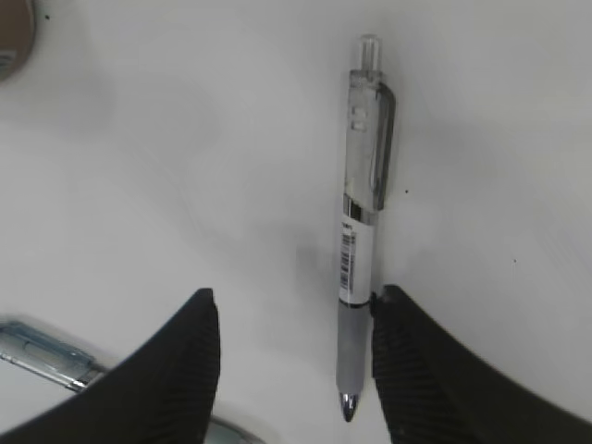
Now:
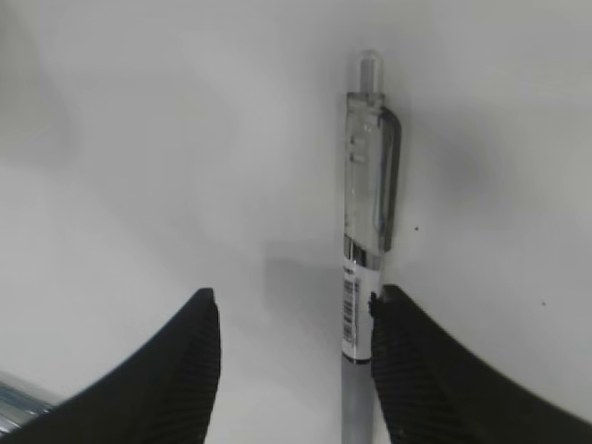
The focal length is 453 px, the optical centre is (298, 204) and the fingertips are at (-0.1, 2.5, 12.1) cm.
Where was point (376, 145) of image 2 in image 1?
[373, 115]
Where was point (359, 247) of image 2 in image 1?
[356, 205]
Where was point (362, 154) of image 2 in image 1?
[361, 122]
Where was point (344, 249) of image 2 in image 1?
[343, 207]
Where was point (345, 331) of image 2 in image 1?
[342, 280]
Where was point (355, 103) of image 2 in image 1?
[357, 79]
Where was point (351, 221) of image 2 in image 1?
[350, 181]
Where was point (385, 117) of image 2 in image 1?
[382, 91]
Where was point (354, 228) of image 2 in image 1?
[353, 188]
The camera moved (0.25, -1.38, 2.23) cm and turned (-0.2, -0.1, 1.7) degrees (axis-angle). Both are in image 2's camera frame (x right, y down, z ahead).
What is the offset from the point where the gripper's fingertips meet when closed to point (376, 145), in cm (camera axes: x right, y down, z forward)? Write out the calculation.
Same point in image 1: (373, 115)
Lens distortion: small
With the camera's turn undone = (373, 115) rotated by (0.2, 0.1, -1.7) degrees = (371, 111)
Disparity in y = 111 - 145 = -34 px
Pixels from centre = 111 - 204 = -93 px
Depth = (focal length * move down - pixels from centre * move ahead) / disparity = (453 * (-1.38) - (-93) * 2.23) / (-34) = (-625.14 - (-207.39)) / (-34) = -417.75 / (-34) = 12.3 cm
Right of the camera = (x - centre x) * depth / focal length = (376 - 298) * 12.3 / 453 = 2.1 cm
Down from the camera = (y - centre y) * depth / focal length = (145 - 204) * 12.3 / 453 = -1.6 cm
From the fingertips = (right, down, depth) - fingertips = (2.1, -1.6, 12.3) - (-0.1, 2.5, 12.1) = (2.2, -4.1, 0.2) cm
Between the fingers? no
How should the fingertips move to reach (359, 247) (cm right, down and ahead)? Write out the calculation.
Same point in image 1: (356, 205)
Lens distortion: small
With the camera's turn undone = (356, 205) rotated by (0.2, 0.1, -1.7) degrees = (357, 202)
Disparity in y = 202 - 247 = -45 px
Pixels from centre = 202 - 204 = -2 px
Depth = (focal length * move down - pixels from centre * move ahead) / disparity = (453 * (-1.38) - (-2) * 2.23) / (-45) = (-625.14 - (-4.46)) / (-45) = -620.68 / (-45) = 13.8 cm
Right of the camera = (x - centre x) * depth / focal length = (359 - 298) * 13.8 / 453 = 1.9 cm
Down from the camera = (y - centre y) * depth / focal length = (247 - 204) * 13.8 / 453 = 1.3 cm
From the fingertips = (right, down, depth) - fingertips = (1.9, 1.3, 13.8) - (-0.1, 2.5, 12.1) = (2.0, -1.2, 1.7) cm
Between the fingers? no
